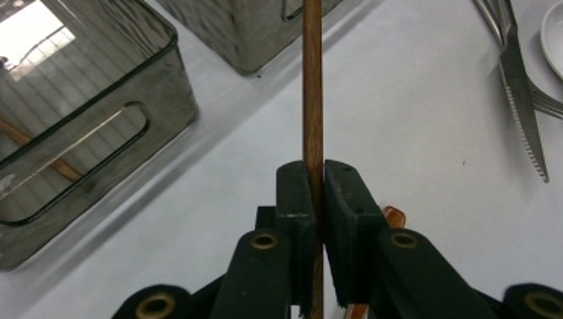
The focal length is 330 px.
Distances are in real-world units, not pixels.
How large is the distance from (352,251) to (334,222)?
0.010 m

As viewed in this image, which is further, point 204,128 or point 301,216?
point 204,128

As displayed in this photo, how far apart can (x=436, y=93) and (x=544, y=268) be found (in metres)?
0.136

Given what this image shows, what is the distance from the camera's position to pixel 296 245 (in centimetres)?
7.3

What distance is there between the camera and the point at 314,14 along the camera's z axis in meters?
0.093

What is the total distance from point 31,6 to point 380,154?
11.06 inches

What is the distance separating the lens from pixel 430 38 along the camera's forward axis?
0.262 metres

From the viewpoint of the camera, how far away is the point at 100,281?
0.190 m

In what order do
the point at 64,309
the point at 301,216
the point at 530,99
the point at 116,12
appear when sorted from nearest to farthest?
the point at 301,216, the point at 64,309, the point at 116,12, the point at 530,99

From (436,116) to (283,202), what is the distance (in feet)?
0.659

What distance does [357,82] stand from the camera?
9.65 inches

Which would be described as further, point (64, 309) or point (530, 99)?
point (530, 99)

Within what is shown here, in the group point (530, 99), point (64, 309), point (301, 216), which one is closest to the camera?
point (301, 216)

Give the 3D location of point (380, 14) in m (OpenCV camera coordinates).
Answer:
(0.080, -0.118, 0.268)

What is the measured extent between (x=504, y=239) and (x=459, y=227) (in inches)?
1.21

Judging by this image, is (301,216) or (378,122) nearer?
(301,216)

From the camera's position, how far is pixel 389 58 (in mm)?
254

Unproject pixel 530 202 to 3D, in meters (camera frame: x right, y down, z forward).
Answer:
(0.169, 0.029, 0.219)

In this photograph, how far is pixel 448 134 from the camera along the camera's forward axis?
0.234 meters

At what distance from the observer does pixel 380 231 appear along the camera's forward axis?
0.237ft

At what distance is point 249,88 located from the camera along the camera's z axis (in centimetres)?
23.9

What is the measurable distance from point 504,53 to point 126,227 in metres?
0.289

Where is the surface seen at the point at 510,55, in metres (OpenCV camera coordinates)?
(0.170, -0.077, 0.241)
